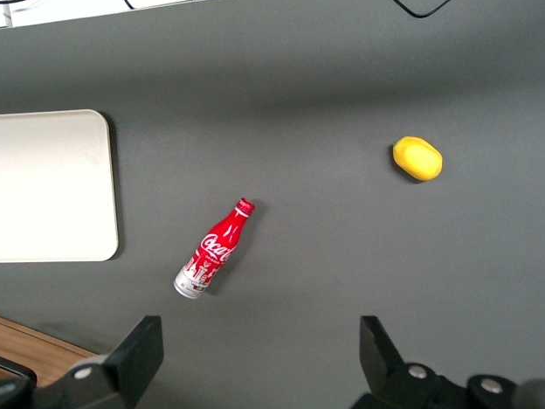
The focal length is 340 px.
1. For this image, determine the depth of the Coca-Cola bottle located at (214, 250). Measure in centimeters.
54.8 cm
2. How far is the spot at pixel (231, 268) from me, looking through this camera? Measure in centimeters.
60.0 cm
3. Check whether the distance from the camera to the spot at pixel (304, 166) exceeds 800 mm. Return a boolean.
false
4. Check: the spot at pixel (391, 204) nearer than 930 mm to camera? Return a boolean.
true
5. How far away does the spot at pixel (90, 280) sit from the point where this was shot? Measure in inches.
24.8 in
